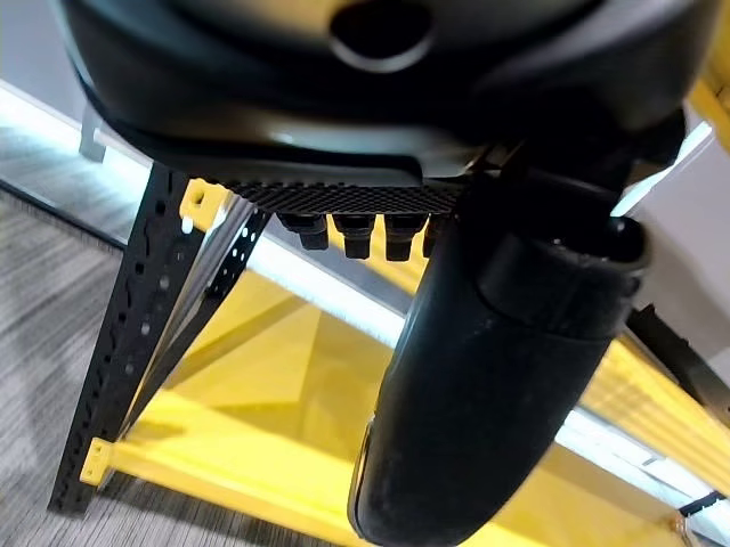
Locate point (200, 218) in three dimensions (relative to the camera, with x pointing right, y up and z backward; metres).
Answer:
(-0.140, 0.054, -0.268)

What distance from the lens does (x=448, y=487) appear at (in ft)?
0.240

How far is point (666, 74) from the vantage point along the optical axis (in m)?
0.045

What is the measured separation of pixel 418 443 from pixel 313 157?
0.059m

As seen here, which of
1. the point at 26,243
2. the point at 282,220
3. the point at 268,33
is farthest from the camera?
the point at 26,243

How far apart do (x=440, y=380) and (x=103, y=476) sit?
0.529 meters

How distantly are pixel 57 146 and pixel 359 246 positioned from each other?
110.8 centimetres

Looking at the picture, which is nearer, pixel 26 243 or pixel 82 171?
pixel 26 243

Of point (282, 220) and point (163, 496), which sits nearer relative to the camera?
point (282, 220)

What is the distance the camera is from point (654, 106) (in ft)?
0.162

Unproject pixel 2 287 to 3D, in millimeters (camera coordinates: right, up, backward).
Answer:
(-642, 0, -573)

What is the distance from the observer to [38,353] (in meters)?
0.538

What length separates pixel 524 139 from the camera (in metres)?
0.053

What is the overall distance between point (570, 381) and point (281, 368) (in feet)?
1.830

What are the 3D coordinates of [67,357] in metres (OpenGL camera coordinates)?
(-0.510, -0.114, -0.558)

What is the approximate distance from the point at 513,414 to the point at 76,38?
87mm

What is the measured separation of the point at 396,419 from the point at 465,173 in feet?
0.166

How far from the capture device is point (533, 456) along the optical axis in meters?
0.068

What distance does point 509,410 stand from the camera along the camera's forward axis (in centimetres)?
6.3

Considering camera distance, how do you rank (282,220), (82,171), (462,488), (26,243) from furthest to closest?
(82,171) → (26,243) → (282,220) → (462,488)

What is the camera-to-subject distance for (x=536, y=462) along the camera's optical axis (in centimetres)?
7.0

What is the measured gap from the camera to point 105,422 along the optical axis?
36.8 centimetres

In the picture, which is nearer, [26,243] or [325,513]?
[325,513]
